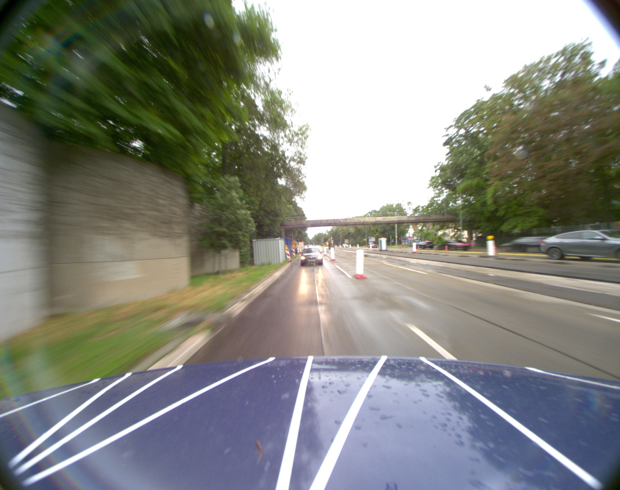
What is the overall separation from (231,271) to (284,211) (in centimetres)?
1244

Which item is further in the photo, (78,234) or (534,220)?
(534,220)

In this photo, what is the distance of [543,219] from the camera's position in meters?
26.1

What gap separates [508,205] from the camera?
2707cm

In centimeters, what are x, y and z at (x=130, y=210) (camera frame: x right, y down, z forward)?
(-521, -106, 627)

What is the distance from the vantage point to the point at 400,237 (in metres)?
71.9

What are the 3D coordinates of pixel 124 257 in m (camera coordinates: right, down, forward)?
(-5.28, 0.29, 6.17)

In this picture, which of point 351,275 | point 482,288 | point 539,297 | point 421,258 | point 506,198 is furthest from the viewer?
point 506,198

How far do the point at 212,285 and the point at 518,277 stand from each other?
13.4 meters

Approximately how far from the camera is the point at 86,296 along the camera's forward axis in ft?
18.4

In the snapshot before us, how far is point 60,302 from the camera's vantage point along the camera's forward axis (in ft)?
17.6

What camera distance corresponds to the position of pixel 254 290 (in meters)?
7.88

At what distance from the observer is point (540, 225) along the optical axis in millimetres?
26460

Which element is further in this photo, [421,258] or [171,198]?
[421,258]

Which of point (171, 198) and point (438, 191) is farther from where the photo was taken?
point (438, 191)

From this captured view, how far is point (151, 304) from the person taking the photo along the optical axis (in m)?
6.59

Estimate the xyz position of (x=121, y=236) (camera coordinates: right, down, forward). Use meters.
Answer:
(-5.33, -0.30, 6.12)

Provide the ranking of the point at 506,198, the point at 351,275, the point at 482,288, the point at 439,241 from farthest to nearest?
the point at 439,241 → the point at 506,198 → the point at 351,275 → the point at 482,288

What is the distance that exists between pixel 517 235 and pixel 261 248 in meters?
33.2

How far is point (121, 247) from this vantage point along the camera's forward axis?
241 inches

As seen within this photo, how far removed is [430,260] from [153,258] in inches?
752

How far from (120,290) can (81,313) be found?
2.96 feet

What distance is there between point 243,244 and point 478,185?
32260 mm
